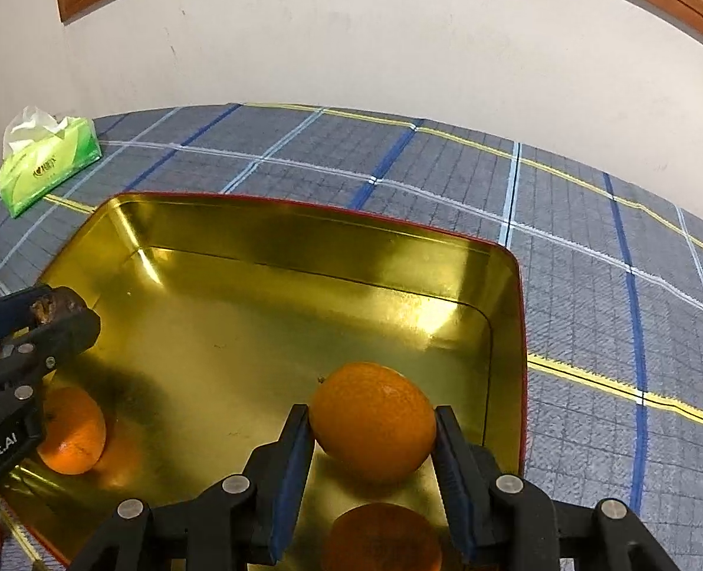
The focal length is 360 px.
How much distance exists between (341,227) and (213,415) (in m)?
0.108

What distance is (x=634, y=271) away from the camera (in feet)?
0.705

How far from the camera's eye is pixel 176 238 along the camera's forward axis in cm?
20.8

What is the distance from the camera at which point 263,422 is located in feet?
0.494

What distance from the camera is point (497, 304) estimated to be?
162mm

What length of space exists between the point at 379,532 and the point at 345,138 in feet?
1.009

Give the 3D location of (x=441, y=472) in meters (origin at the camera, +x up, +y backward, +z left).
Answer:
(-0.051, -0.088, -0.025)

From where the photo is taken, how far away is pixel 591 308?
19.2 centimetres

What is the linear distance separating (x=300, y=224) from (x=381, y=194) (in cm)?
9.8

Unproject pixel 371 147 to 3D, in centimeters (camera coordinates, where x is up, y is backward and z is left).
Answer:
(12.2, -30.5, -1.7)

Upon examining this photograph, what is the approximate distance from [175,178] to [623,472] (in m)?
0.381

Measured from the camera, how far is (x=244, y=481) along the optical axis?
2.88 inches

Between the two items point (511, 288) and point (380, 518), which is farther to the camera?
point (511, 288)

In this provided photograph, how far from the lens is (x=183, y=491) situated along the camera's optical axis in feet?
0.419

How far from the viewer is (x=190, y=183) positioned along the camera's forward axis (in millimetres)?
278

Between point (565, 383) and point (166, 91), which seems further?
point (166, 91)

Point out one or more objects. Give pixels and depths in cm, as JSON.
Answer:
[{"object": "blue plaid-clothed table", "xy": [668, 335], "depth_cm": 17.7}, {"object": "large orange citrus fruit", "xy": [373, 422], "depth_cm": 9.7}]

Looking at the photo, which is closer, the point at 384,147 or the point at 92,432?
the point at 92,432
